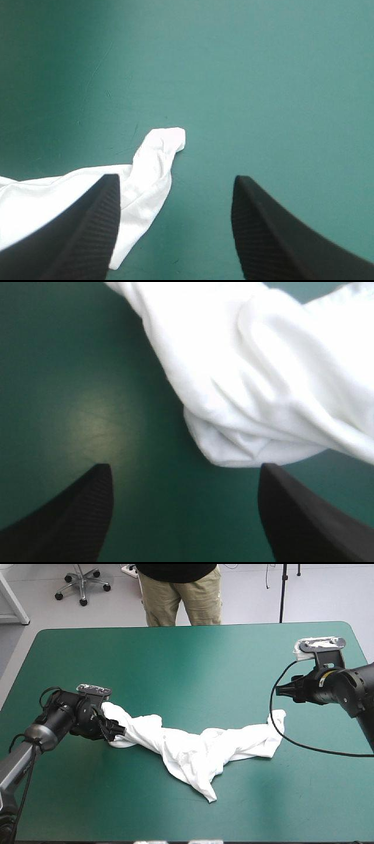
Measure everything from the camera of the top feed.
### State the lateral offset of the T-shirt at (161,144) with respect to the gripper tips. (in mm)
Left by 16 mm

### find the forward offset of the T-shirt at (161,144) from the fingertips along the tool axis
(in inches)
Roughly 8.5 in

